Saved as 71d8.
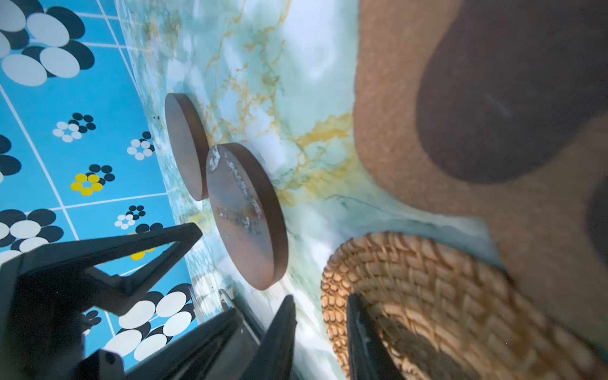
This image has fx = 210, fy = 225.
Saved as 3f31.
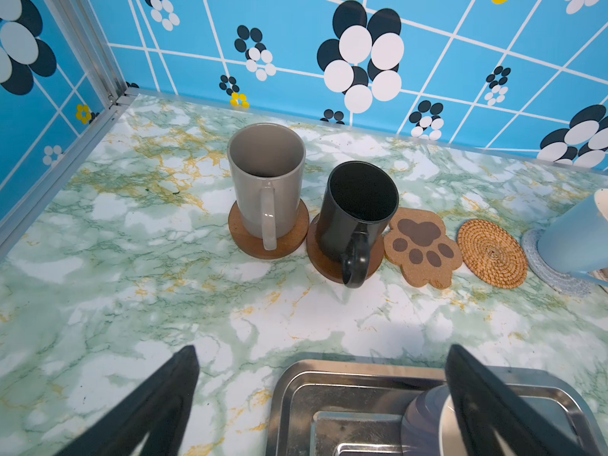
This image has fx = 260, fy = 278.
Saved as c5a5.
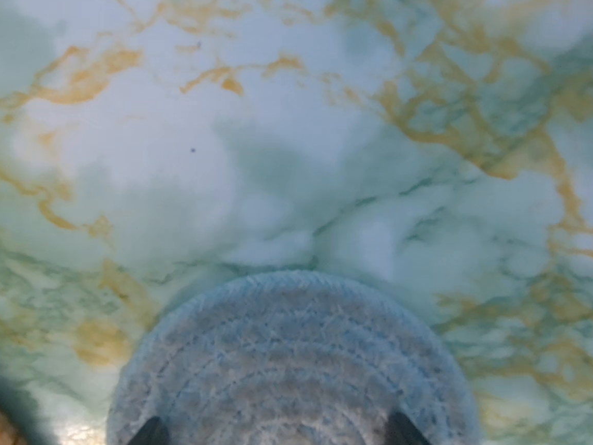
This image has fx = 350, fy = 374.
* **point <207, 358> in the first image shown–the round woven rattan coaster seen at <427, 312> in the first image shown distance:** 11.3 cm
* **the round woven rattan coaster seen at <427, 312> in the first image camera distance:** 6.9 cm
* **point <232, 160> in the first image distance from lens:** 13.8 cm
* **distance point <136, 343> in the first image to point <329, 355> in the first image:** 79.7 cm
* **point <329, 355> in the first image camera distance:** 13.6 cm
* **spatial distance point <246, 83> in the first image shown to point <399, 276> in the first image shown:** 12.1 cm
